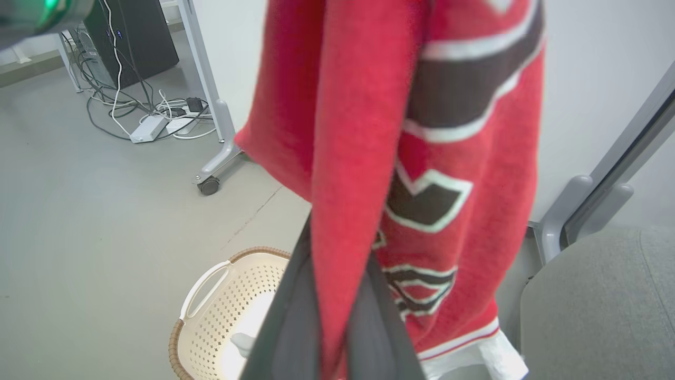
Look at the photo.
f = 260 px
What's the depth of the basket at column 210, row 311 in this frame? 18 inches.
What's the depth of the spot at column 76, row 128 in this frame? 45 inches.
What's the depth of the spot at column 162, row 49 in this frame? 68 inches.
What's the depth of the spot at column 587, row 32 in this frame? 15 inches.
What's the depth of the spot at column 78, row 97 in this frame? 56 inches.
